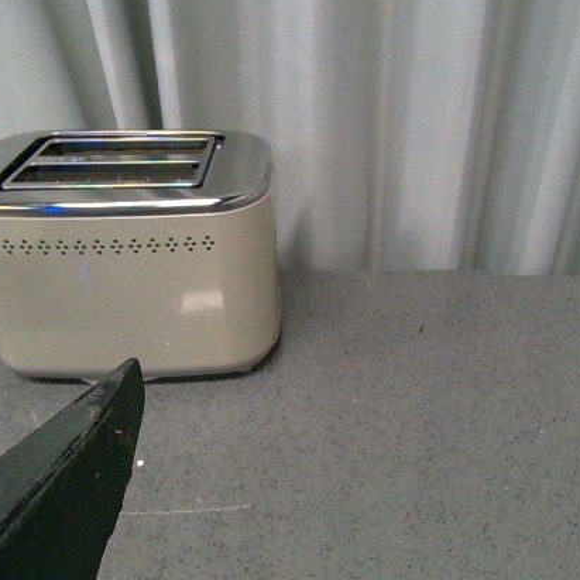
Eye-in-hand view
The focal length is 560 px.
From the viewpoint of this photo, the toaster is 41 centimeters away.
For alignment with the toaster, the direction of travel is left.
